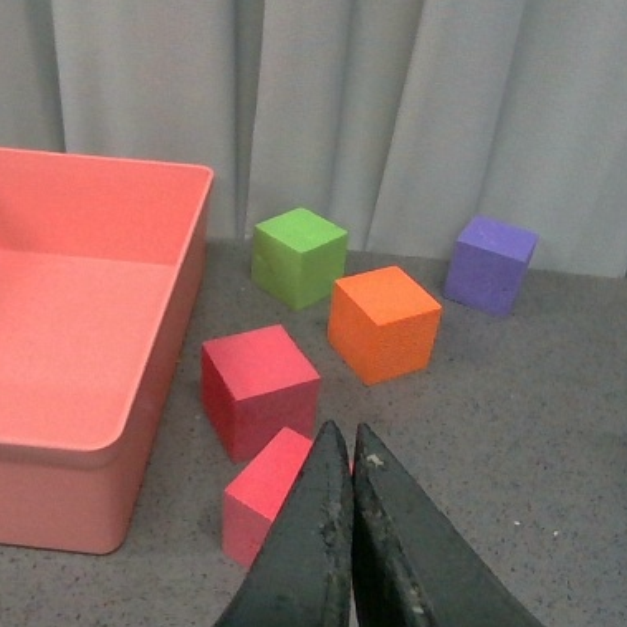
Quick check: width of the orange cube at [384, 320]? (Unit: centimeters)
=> 9.2 centimetres
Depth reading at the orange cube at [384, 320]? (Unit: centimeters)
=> 47.6 centimetres
